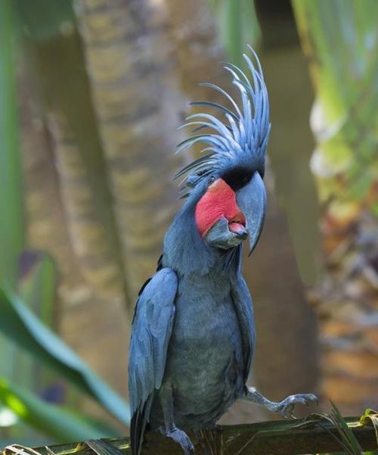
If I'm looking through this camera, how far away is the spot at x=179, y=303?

The spot at x=179, y=303 is at a depth of 4.4 ft.

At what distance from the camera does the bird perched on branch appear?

The range from the camera to the bird perched on branch is 4.4 ft.

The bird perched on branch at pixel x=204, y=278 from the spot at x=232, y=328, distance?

A straight line from the bird perched on branch at pixel x=204, y=278 to the spot at x=232, y=328 would be 0.2 ft long.

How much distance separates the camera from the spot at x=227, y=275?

The spot at x=227, y=275 has a depth from the camera of 4.5 ft.

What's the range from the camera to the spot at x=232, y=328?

The depth of the spot at x=232, y=328 is 4.5 ft.

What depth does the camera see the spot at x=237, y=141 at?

From the viewpoint of this photo, the spot at x=237, y=141 is 4.2 ft away.

